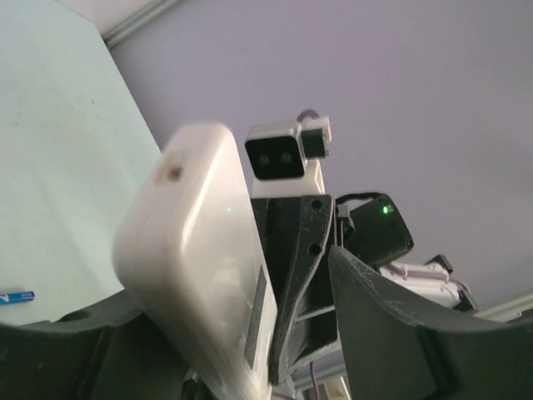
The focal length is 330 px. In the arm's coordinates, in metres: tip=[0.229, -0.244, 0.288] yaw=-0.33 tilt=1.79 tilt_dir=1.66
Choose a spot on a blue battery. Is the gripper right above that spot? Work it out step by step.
Blue battery: at (8, 299)
Going straight down, the gripper lands: left of the image
Gap right in the image: about -0.008 m (as if seen from straight overhead; perspective puts the point's pixel right of the landing spot)
Gap up in the image: about 0.113 m
Image right, in the arm's axes = (cos(yaw), sin(yaw)) = (cos(-0.33), sin(-0.33)) = (0.946, -0.324)
Image up, in the arm's axes = (-sin(yaw), cos(yaw)) = (0.324, 0.946)
Move = gap right * image right + gap up * image up = -0.008 * (0.946, -0.324) + 0.113 * (0.324, 0.946) = (0.029, 0.109) m
New position = tip + move = (0.229, -0.244) + (0.029, 0.109) = (0.258, -0.135) m
Length of the move = sqrt(0.029^2 + 0.109^2) = 0.113 m
Lined up (within 0.02 m)? 0.113 >= 0.02, so no
